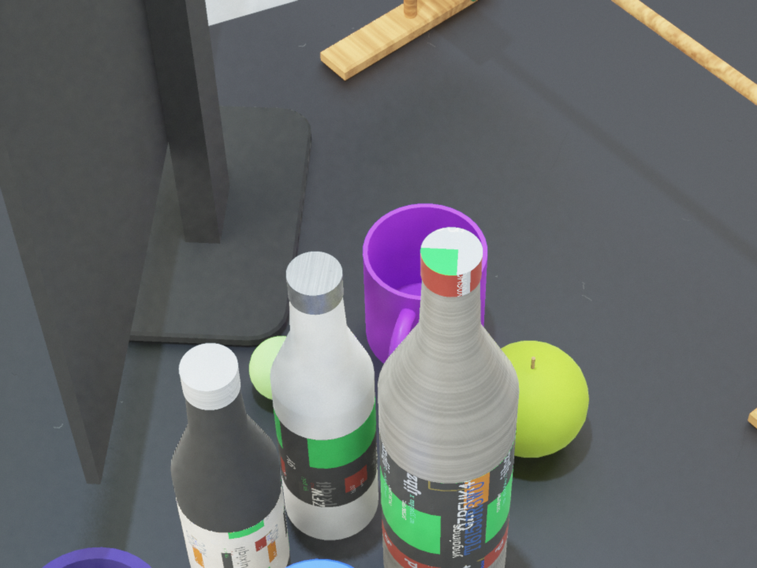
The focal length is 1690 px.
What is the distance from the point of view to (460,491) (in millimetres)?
919

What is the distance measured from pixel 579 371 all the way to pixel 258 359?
0.209m

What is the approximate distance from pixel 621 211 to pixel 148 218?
1.174 ft

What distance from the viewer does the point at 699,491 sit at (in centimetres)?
108.0

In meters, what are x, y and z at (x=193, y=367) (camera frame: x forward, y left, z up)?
(0.863, 0.094, -0.043)

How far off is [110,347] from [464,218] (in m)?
0.265

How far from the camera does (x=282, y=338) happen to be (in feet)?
3.651

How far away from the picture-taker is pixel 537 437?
3.458 ft

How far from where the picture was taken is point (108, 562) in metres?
1.006

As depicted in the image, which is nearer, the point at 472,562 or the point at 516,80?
the point at 472,562

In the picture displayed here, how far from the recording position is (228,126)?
127.3 cm

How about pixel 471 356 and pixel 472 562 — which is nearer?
pixel 471 356

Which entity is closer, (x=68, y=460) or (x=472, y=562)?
(x=472, y=562)

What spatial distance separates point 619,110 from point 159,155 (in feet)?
1.248

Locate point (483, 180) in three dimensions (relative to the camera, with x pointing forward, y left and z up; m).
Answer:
(1.248, -0.078, 0.077)

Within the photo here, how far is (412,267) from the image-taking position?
3.834 feet

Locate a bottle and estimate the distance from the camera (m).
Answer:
(324,407), 0.951 m

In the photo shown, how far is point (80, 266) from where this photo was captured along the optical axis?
89.2 centimetres
